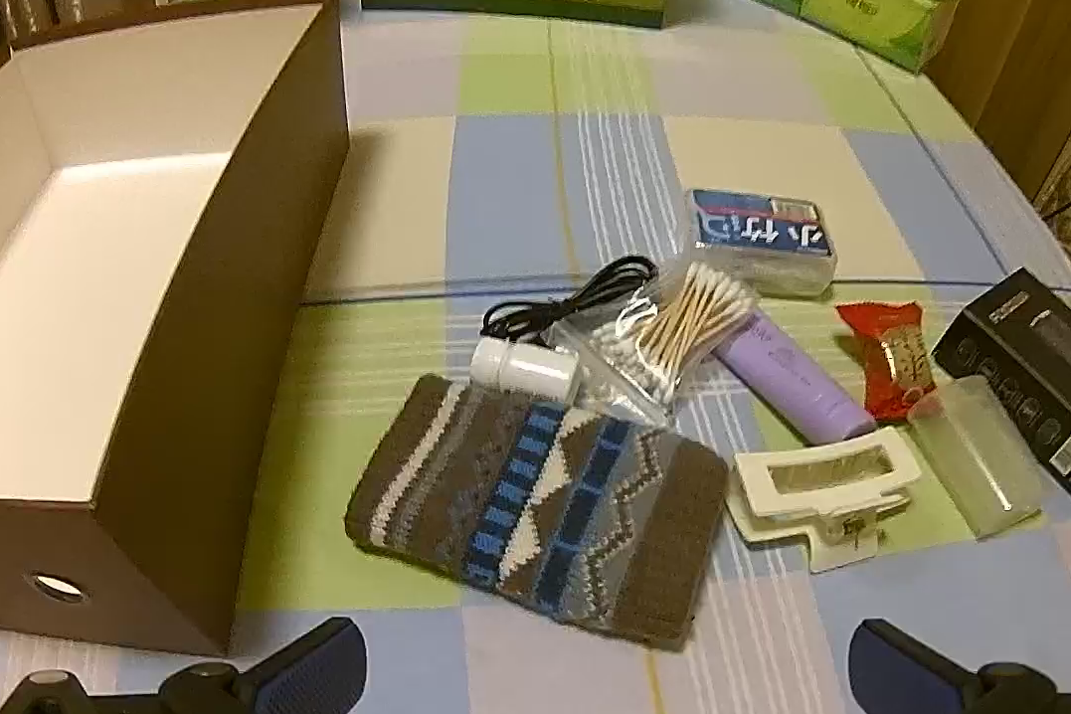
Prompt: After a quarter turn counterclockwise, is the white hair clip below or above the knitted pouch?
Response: Above.

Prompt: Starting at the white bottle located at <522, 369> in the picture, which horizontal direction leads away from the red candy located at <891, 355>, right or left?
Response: Left.

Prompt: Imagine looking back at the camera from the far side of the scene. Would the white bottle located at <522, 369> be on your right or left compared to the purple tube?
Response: Right.

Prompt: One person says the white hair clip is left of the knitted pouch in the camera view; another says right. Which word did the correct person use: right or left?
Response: Right.

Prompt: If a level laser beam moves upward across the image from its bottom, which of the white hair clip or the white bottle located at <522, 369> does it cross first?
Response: The white hair clip.

